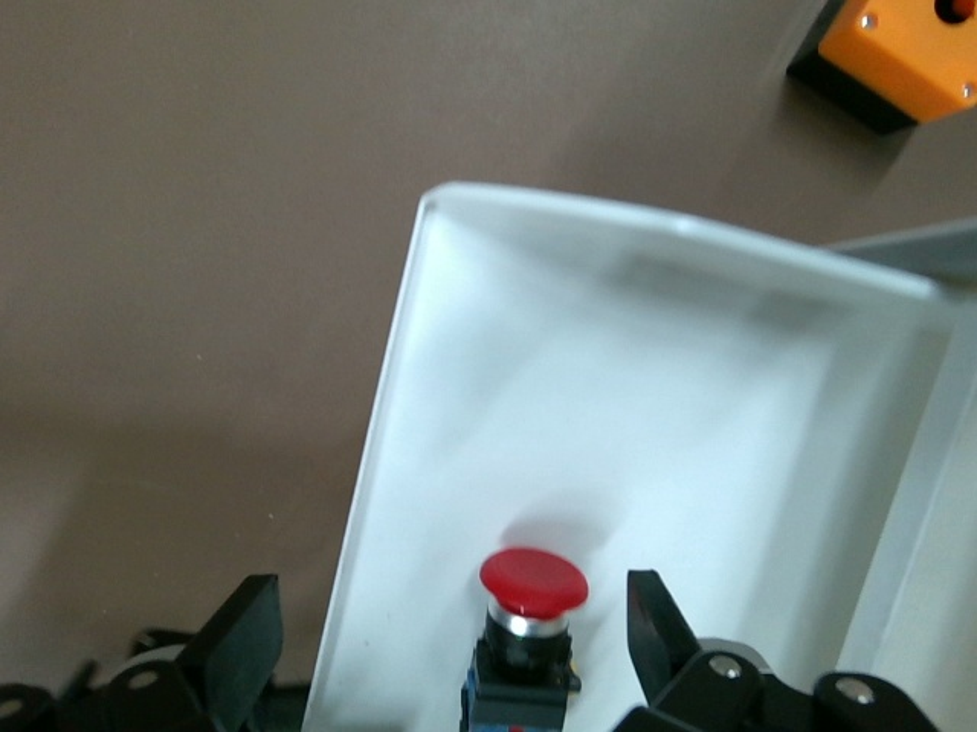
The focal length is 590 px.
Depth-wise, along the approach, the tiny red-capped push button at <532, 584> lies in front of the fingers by 3 centimeters.
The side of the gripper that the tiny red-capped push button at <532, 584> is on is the right.
